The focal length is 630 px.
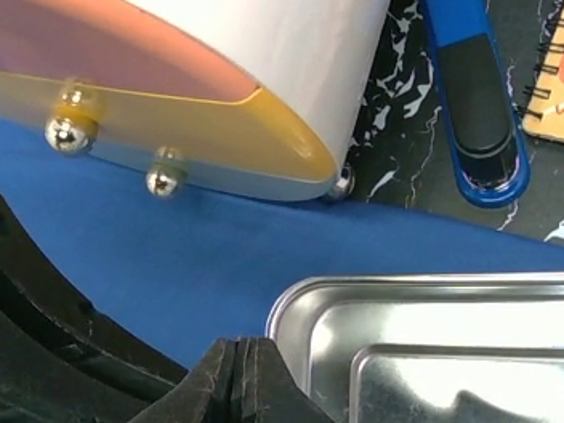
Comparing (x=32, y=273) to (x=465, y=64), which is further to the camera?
(x=465, y=64)

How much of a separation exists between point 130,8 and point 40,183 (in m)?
0.319

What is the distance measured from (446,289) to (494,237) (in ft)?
0.157

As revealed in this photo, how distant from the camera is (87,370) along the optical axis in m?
0.149

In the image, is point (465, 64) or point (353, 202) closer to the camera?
point (465, 64)

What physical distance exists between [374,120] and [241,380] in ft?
0.944

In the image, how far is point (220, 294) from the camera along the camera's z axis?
1.250ft

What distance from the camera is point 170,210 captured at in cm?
40.8

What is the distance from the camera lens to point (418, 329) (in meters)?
0.331

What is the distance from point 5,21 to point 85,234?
0.830 ft

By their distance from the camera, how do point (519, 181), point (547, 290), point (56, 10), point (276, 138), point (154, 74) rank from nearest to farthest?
point (56, 10) < point (154, 74) < point (276, 138) < point (547, 290) < point (519, 181)

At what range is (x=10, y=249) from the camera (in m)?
0.151

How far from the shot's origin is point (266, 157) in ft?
0.869

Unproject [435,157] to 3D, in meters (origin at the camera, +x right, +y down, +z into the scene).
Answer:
(0.085, -0.029, 0.358)

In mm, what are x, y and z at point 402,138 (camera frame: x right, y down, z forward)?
(69, -41, 368)

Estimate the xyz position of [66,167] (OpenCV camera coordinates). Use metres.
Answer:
(-0.154, -0.031, 0.453)

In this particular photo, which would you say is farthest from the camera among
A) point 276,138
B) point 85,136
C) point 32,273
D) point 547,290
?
point 547,290

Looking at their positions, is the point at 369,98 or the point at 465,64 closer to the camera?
the point at 465,64

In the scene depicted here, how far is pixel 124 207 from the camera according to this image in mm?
424

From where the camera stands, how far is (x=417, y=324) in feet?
1.088

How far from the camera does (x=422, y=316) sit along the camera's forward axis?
1.088ft

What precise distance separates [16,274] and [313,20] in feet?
0.438

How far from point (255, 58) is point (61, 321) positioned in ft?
0.328
